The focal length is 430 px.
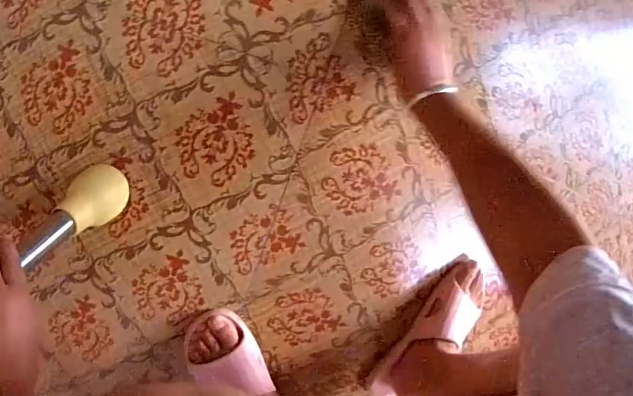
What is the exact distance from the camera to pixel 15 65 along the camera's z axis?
1.300 feet

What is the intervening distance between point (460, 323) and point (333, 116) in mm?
361

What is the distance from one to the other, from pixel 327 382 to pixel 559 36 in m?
0.67

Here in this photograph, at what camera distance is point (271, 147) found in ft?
1.67

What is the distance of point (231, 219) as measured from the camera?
518 millimetres

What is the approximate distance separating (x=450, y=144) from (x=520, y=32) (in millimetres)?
302

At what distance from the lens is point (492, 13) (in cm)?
54.7

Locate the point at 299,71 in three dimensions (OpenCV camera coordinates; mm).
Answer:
(-18, -149, 494)

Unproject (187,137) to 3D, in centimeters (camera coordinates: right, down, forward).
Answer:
(-14.7, -6.8, 47.8)

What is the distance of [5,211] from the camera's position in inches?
17.08

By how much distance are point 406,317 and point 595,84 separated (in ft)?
1.74

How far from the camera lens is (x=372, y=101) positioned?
20.81 inches

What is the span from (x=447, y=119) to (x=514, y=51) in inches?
10.03

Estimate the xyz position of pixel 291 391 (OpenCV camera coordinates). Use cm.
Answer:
(-3.3, 29.7, 61.6)

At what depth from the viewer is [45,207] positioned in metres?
0.45

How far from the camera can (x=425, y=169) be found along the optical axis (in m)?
0.58

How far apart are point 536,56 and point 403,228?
343 mm

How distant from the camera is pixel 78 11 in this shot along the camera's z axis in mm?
406
